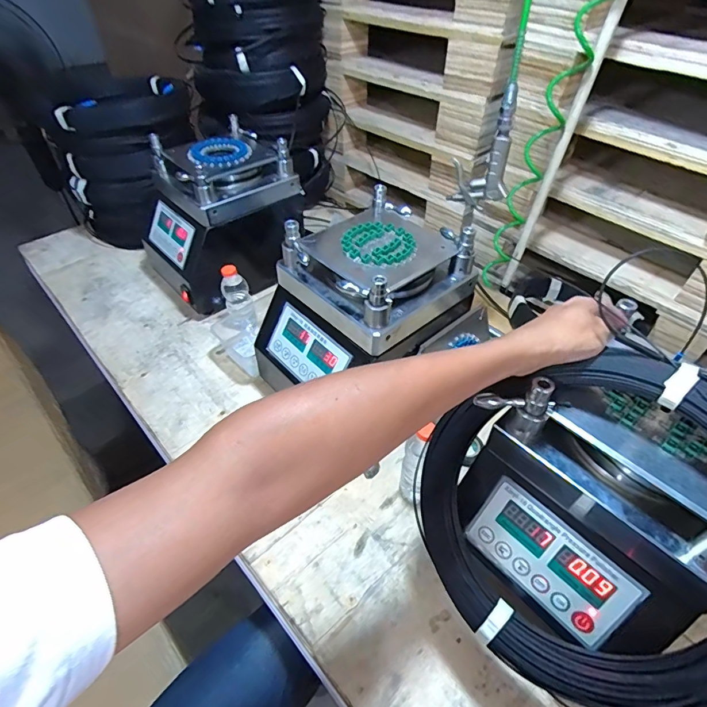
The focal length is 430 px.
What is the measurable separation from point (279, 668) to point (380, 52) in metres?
1.434

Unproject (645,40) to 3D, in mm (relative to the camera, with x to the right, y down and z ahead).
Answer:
(471, -504, 691)

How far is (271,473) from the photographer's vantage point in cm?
25.1

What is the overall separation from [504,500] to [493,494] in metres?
0.012

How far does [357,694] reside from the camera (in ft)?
1.553

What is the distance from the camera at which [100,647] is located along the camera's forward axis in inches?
7.26

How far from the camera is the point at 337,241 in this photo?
0.616m

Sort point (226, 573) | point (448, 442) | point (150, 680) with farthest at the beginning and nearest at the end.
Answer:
1. point (226, 573)
2. point (150, 680)
3. point (448, 442)

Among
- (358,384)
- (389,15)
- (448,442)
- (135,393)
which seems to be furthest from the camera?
(389,15)

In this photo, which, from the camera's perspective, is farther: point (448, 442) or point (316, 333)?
point (316, 333)

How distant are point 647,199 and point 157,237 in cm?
99.2

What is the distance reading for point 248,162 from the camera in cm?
83.4

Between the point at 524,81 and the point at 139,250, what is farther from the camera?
the point at 139,250

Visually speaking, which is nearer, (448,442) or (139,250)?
(448,442)

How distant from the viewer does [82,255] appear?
1069 mm

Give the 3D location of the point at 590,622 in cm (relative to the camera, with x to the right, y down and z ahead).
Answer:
(22.5, 25.6, 40.9)

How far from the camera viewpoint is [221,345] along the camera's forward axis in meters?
0.859

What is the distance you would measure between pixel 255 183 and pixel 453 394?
2.238 feet

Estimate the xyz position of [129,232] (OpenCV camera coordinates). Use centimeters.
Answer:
(-56.4, -30.5, 108.1)

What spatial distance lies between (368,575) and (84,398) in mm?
1641

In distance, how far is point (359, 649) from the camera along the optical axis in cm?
50.2

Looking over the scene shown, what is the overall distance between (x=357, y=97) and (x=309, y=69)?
8.64 inches

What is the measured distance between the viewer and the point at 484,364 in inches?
13.27
